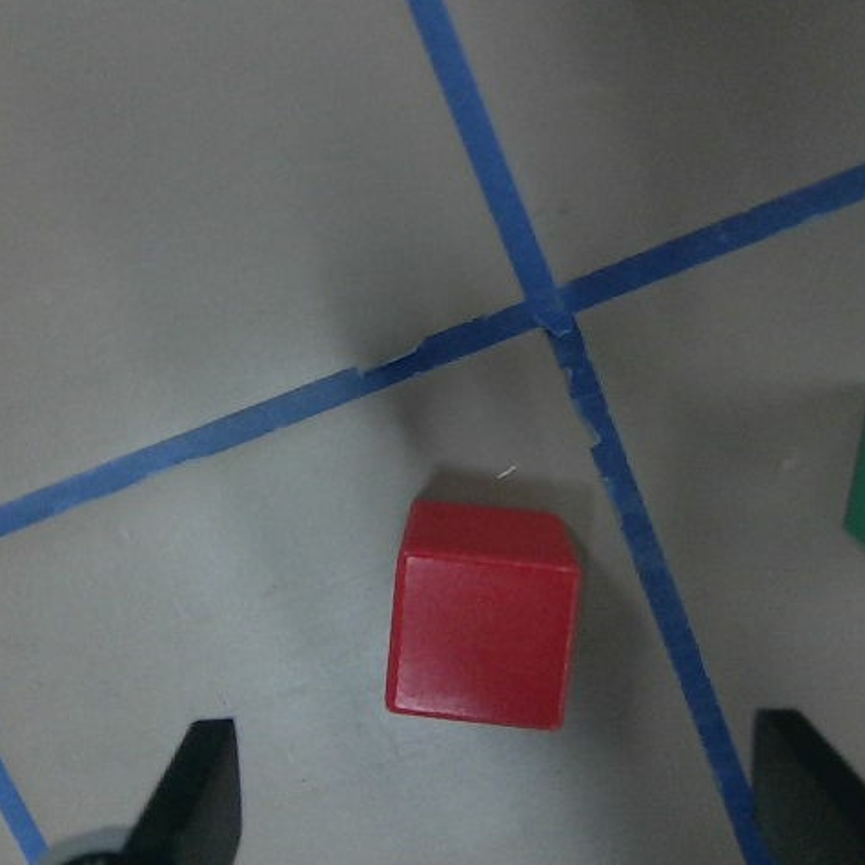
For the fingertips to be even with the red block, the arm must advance 6.6 cm.
